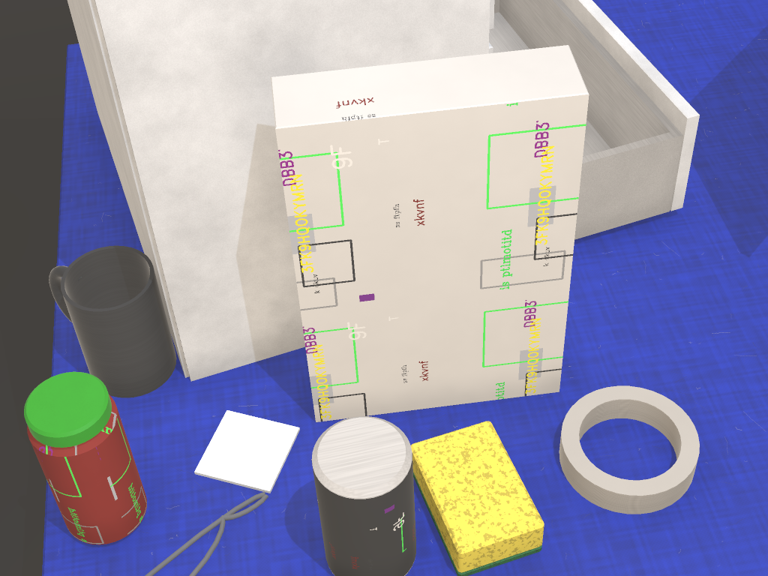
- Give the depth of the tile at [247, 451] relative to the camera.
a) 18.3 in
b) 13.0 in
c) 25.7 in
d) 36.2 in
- d
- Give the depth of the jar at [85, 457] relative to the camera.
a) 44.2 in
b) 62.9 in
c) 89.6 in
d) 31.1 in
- d
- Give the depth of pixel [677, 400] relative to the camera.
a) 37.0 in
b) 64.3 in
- a
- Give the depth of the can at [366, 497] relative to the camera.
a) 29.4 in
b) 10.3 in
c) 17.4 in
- a
